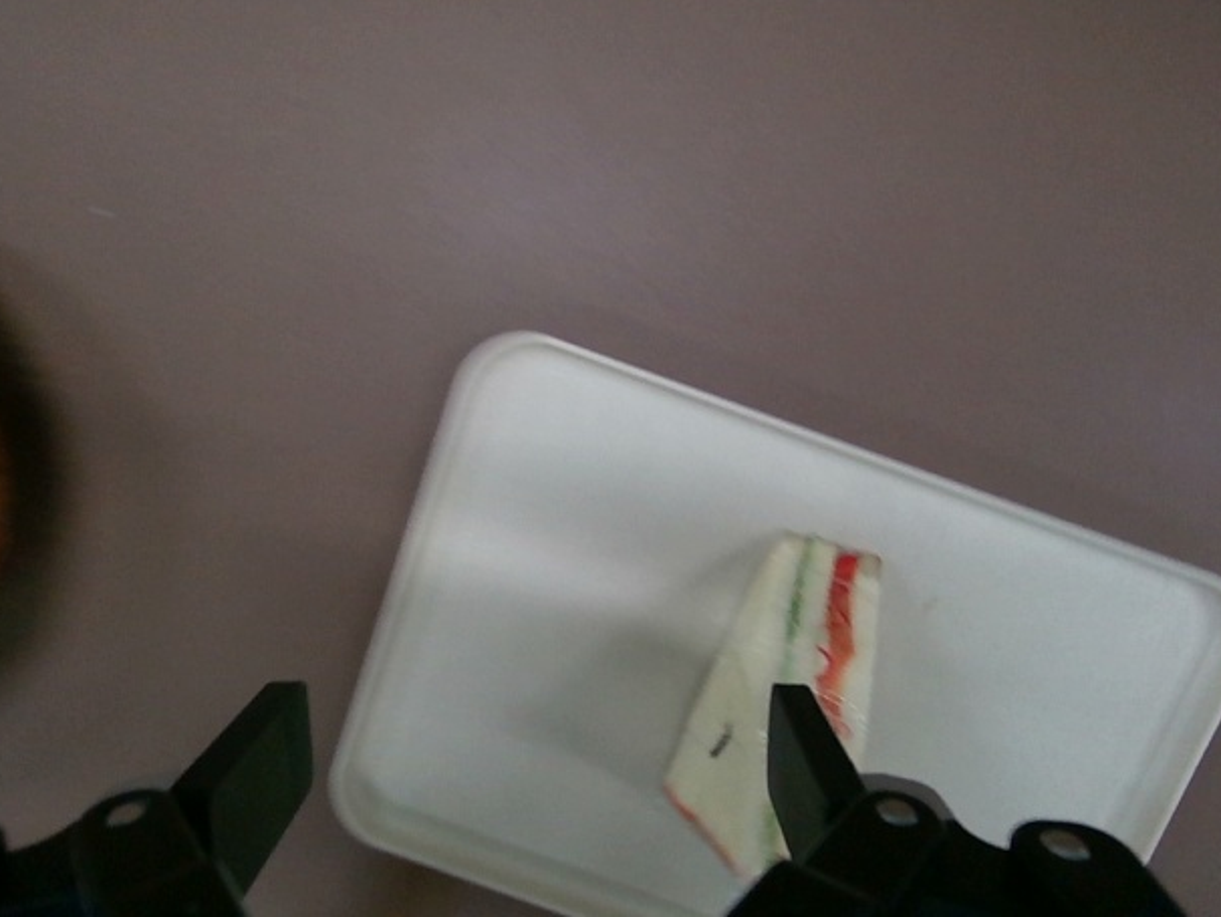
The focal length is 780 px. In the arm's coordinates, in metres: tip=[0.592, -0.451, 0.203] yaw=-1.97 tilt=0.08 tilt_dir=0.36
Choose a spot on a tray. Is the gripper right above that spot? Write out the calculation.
Tray: at (559, 516)
Spot straight below the gripper: (600, 512)
Offset right in the picture: about -0.019 m
Offset up in the picture: about -0.001 m
Picture right, in the arm's axes = (cos(yaw), sin(yaw)) = (cos(-1.97), sin(-1.97)) = (-0.389, -0.921)
Picture up, in the arm's axes = (-sin(yaw), cos(yaw)) = (0.921, -0.389)
Move = offset right * picture right + offset up * picture up = -0.019 * (-0.389, -0.921) + (-0.001) * (0.921, -0.389) = (0.006, 0.018) m
Target = tip + move = (0.592, -0.451) + (0.006, 0.018) = (0.598, -0.433) m
Length of the move = sqrt(0.006^2 + 0.018^2) = 0.019 m
Lined up (within 0.02 m)? 0.019 < 0.02, so yes
